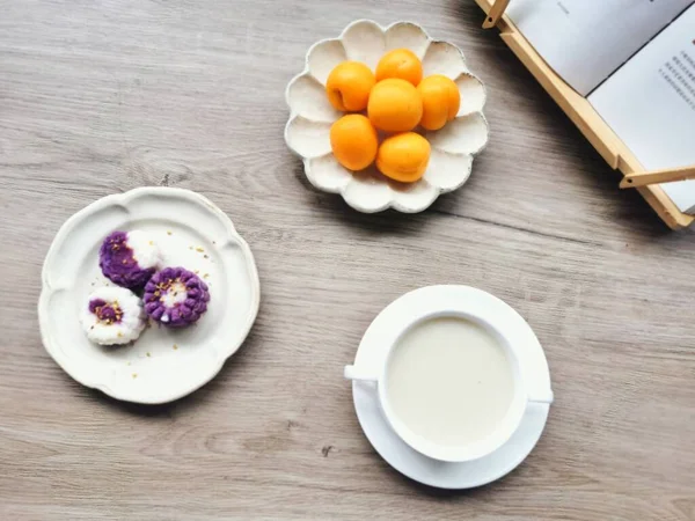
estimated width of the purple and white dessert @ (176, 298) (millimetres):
47
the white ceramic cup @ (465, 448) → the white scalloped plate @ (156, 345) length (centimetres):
24.3
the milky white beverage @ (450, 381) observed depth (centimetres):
72.2
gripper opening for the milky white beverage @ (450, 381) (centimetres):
9.5
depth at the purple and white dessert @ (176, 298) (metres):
0.728
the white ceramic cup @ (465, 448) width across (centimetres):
14.5
